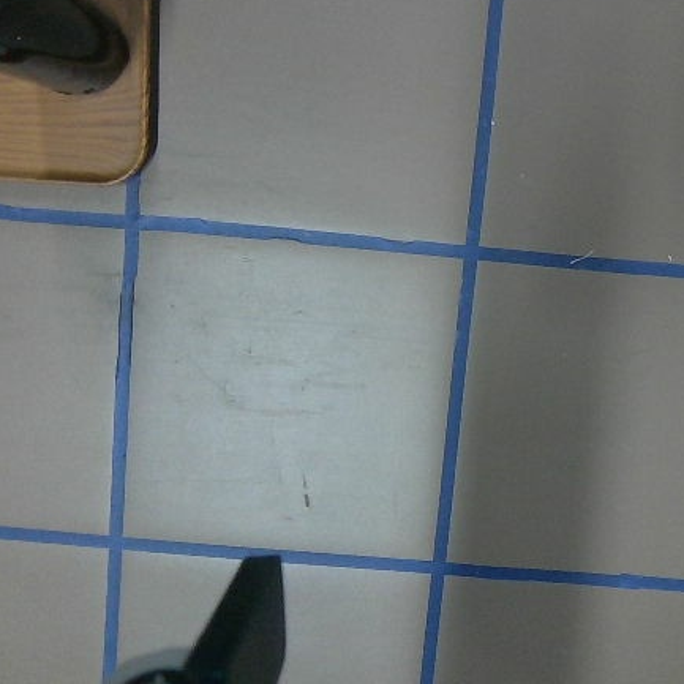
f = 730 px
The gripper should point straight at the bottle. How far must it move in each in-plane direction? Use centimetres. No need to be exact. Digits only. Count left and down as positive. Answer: (23, -18)
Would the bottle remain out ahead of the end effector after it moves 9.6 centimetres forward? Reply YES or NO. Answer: YES.
